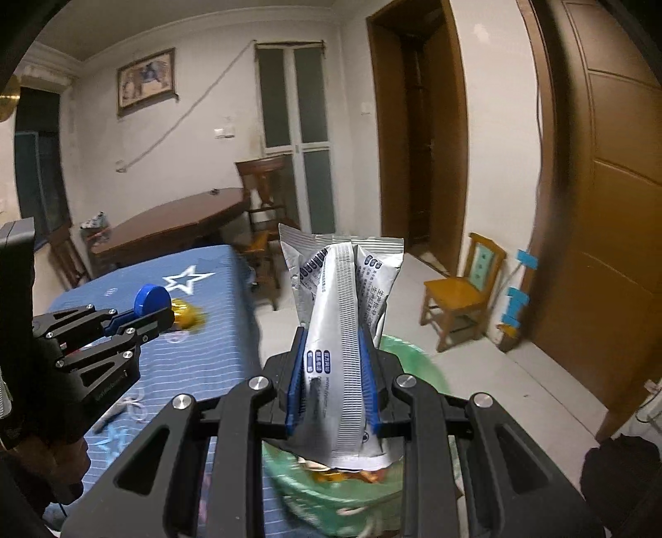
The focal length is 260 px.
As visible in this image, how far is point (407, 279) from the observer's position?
5.863 feet

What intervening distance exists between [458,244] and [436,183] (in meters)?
0.761

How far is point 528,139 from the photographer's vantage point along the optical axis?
674mm

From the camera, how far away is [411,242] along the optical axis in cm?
216.4

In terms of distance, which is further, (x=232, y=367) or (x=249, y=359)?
(x=249, y=359)

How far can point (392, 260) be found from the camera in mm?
144

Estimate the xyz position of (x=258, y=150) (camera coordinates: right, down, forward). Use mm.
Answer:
(-653, -1070, 1943)

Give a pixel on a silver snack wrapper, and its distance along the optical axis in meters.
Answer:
(344,298), 0.119 meters

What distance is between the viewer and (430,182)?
1.958m

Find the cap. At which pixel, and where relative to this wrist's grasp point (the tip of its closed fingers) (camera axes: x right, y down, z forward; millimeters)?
(151, 300), offset (-145, -16, 33)

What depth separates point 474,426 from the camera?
0.057 metres

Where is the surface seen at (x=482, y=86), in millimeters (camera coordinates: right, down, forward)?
(665, -845, 756)

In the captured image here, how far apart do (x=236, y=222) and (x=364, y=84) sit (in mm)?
1576

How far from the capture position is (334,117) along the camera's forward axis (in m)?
2.023

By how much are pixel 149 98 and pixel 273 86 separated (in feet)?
3.726

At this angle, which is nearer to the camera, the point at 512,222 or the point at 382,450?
the point at 382,450

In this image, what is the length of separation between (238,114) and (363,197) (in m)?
1.345

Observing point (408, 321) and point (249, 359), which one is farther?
point (408, 321)

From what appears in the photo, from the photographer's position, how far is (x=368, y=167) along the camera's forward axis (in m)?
1.981
